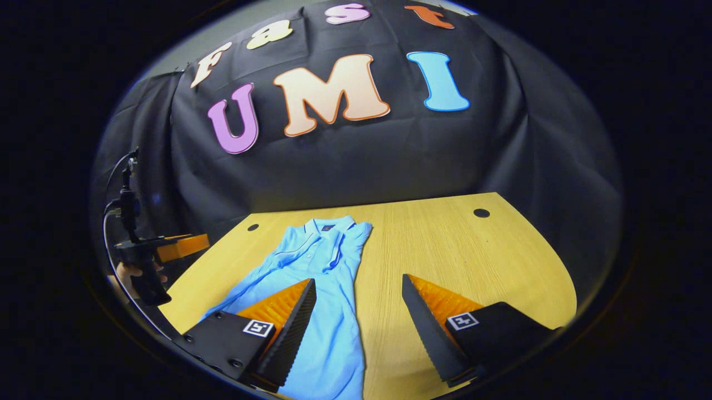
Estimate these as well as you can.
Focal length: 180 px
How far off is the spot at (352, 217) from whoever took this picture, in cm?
Roughly 57.9 centimeters.

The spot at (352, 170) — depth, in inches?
Roughly 23.3 inches.

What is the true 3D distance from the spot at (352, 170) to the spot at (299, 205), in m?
Roughly 0.274 meters.

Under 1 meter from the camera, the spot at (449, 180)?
Yes.

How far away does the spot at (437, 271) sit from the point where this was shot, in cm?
Roughly 29.8 centimeters.

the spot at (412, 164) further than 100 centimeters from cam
No.

